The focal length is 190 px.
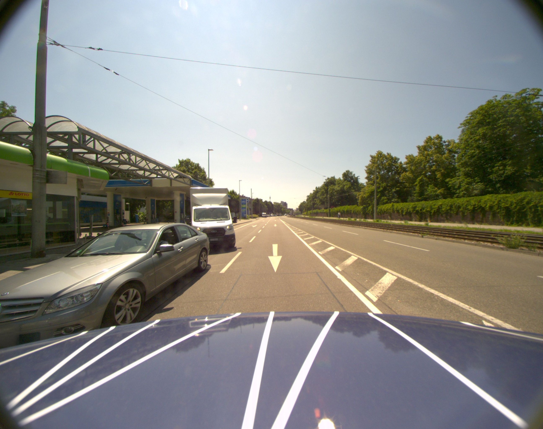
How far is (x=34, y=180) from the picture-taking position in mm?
6835

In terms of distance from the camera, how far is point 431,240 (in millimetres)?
10958

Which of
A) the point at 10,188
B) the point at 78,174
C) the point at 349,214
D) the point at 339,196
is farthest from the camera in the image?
the point at 339,196

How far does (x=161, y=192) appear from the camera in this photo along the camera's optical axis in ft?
85.9

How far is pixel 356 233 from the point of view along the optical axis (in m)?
15.3

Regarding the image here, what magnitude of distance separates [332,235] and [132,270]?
41.6ft

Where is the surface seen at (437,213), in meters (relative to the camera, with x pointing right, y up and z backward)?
(21.38, 0.38, -24.73)

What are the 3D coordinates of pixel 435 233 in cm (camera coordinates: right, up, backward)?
(1233, -131, -1446)

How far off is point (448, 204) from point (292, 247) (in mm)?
24429

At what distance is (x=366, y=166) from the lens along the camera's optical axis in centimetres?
4511

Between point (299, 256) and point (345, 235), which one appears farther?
point (345, 235)

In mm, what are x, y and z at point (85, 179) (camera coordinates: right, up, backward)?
(-8699, 1703, -8846)

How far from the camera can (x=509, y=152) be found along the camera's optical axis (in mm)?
19886

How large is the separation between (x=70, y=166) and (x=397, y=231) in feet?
69.5

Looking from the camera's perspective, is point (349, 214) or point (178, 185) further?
point (349, 214)

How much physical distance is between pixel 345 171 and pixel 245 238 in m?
70.2

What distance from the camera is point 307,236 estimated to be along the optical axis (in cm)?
1365

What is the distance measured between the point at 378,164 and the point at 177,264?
46.6 meters

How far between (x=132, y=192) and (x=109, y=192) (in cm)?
264

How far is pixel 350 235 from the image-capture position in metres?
13.9

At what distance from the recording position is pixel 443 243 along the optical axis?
1013 centimetres

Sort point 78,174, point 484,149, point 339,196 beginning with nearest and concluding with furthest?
1. point 78,174
2. point 484,149
3. point 339,196

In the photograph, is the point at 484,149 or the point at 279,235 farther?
the point at 484,149
